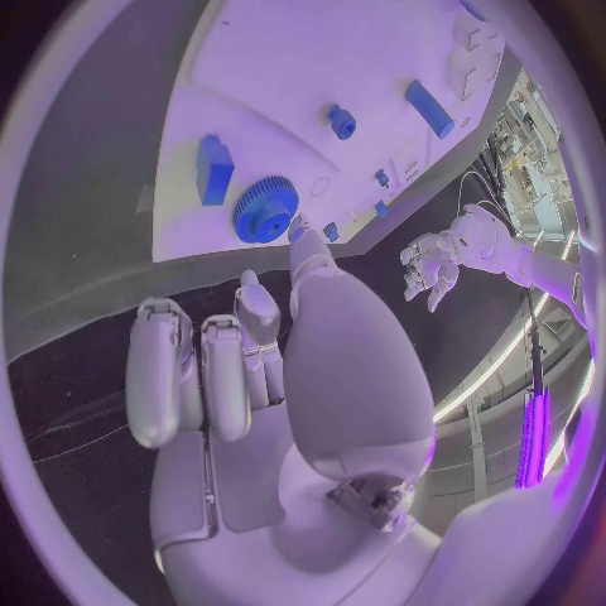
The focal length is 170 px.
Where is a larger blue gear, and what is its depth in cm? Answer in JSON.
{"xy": [265, 208], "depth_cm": 12.2}
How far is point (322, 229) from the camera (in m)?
0.257
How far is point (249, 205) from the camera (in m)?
0.115
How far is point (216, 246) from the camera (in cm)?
15.2
